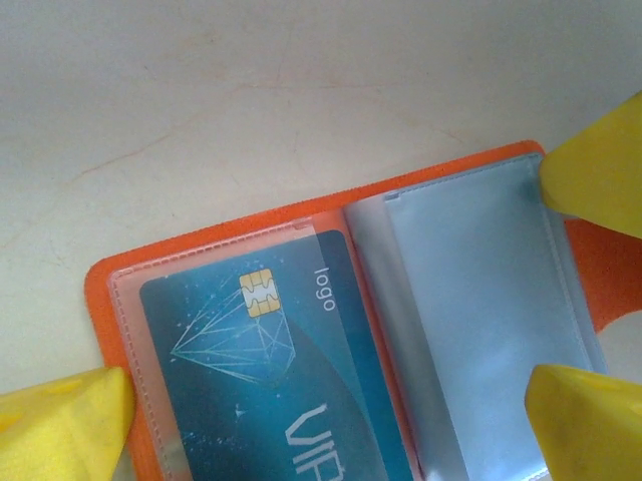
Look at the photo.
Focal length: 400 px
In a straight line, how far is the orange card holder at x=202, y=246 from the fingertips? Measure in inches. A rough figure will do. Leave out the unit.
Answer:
2
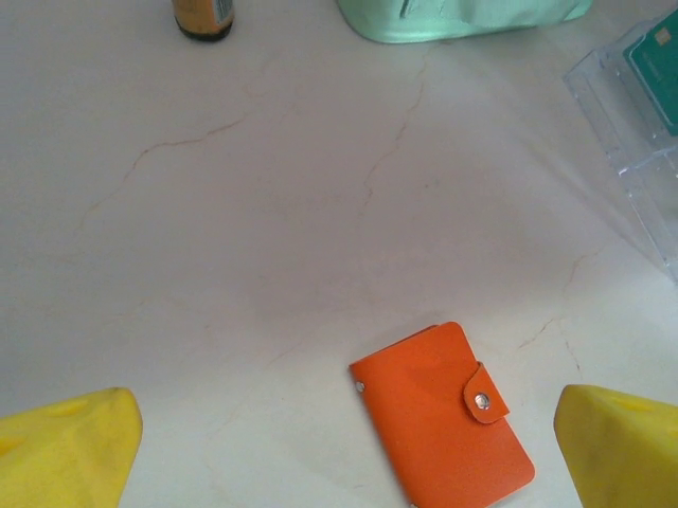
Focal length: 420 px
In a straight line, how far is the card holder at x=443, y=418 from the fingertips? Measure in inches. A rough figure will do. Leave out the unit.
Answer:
7
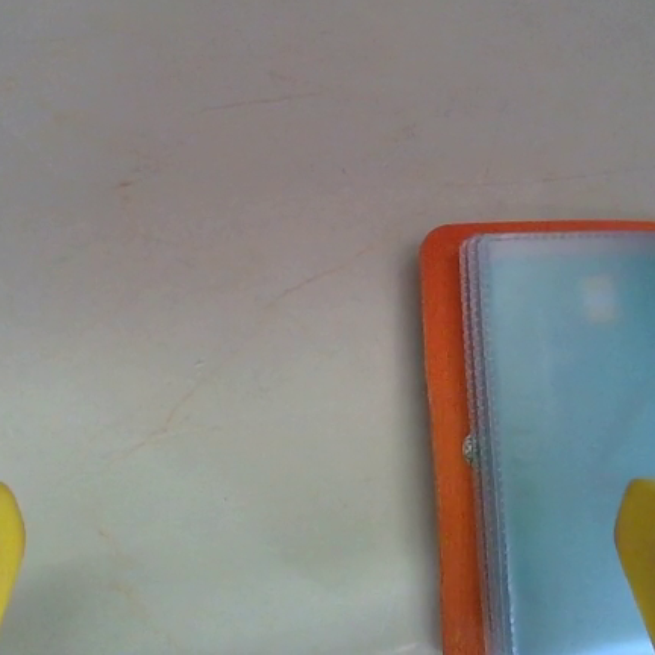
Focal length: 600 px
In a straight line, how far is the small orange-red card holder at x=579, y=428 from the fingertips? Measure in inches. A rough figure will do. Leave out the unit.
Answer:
3
